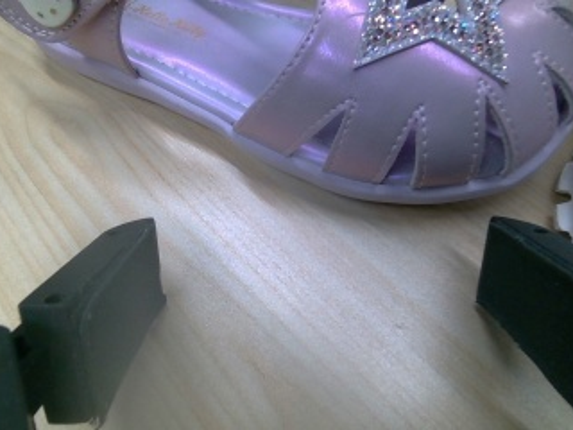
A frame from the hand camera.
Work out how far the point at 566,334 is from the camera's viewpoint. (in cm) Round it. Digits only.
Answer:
7
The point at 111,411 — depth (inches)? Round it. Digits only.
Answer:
4
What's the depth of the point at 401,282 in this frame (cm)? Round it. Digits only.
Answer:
10
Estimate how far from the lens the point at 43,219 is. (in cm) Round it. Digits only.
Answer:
11
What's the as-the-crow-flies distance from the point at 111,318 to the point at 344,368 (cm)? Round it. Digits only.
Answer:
5
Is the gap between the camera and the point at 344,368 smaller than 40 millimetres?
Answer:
nope
